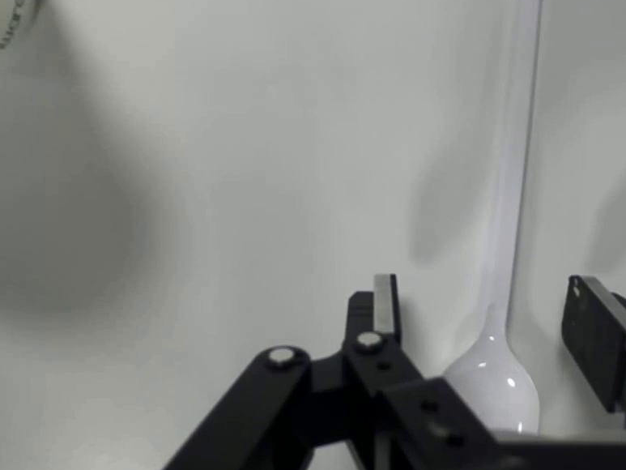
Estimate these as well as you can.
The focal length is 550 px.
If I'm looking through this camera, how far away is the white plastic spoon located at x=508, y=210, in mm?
It's about 165 mm away.
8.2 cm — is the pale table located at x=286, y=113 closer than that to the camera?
No.
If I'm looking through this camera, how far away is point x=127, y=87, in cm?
17.2 cm or so.
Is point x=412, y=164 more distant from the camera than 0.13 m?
Yes.
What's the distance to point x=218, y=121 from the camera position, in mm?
It's about 171 mm away.
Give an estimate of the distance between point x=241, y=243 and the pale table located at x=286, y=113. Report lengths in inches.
Just about 1.7 in.
